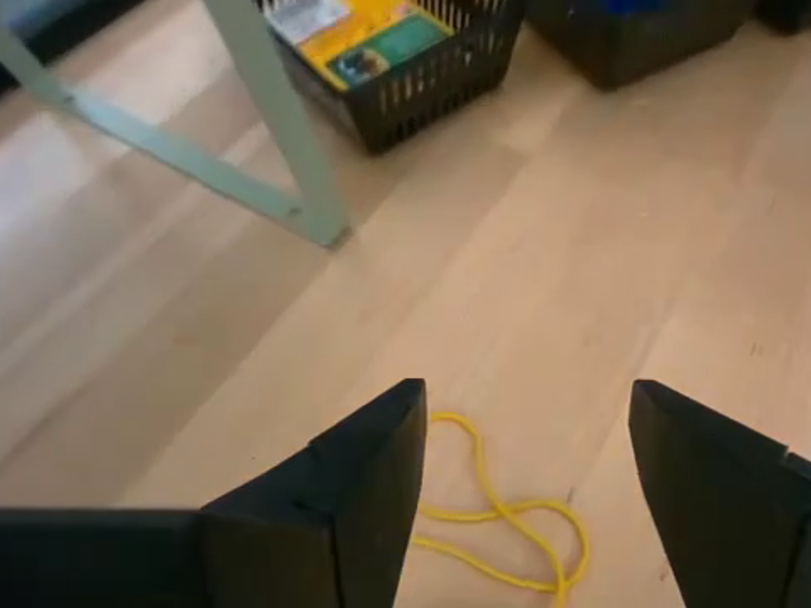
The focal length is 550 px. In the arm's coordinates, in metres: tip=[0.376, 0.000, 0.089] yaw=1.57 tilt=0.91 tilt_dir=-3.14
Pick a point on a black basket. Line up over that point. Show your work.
Black basket: at (424, 86)
Spot straight below the gripper: (509, 509)
Error right in the image ≈ -0.035 m
Error up in the image ≈ 0.186 m
Image right, in the arm's axes = (cos(yaw), sin(yaw)) = (cos(1.57), sin(1.57)) = (0.001, 1.000)
Image up, in the arm's axes = (-sin(yaw), cos(yaw)) = (-1.000, 0.001)
Move = error right × image right + error up × image up = -0.035 × (0.001, 1.000) + 0.186 × (-1.000, 0.001) = (-0.186, -0.035) m
New position = tip + move = (0.376, 0.000) + (-0.186, -0.035) = (0.190, -0.035) m
Distance to move = √((-0.186)² + (-0.035)²) = 0.189 m
Lined up before moving (within 0.02 m)? 0.189 ≥ 0.02, so no
